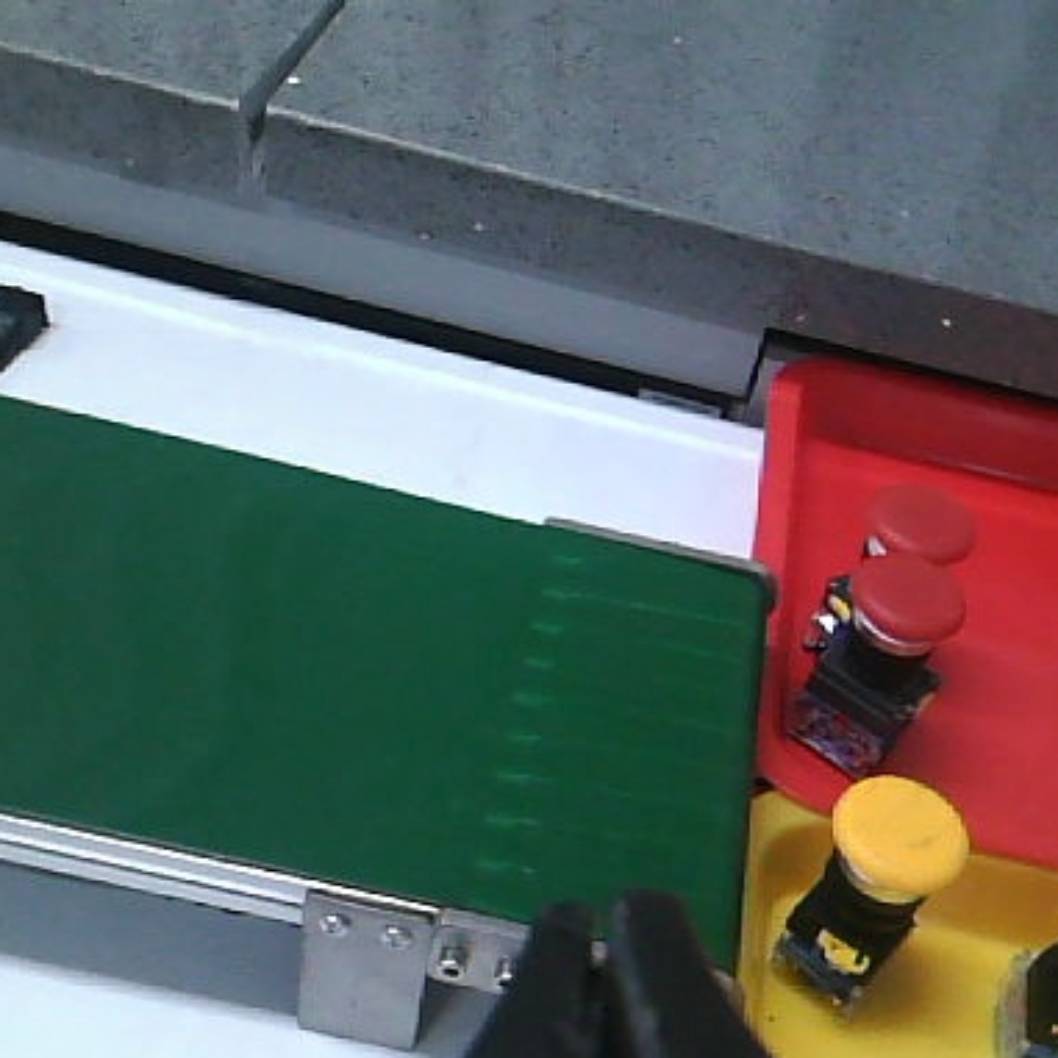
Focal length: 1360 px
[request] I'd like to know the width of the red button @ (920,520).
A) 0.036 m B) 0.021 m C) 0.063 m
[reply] A
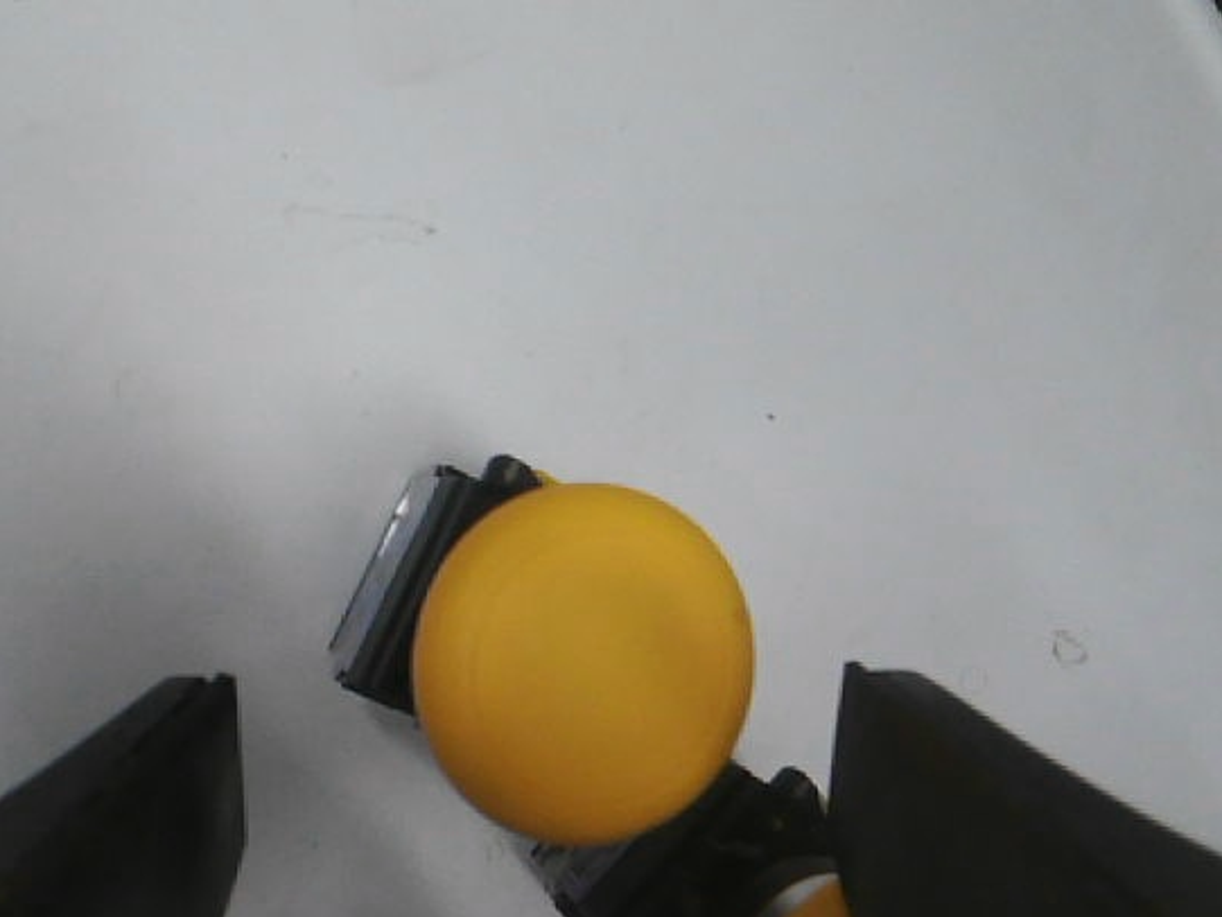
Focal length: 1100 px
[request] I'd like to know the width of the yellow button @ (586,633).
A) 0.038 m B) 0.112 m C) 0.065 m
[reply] A
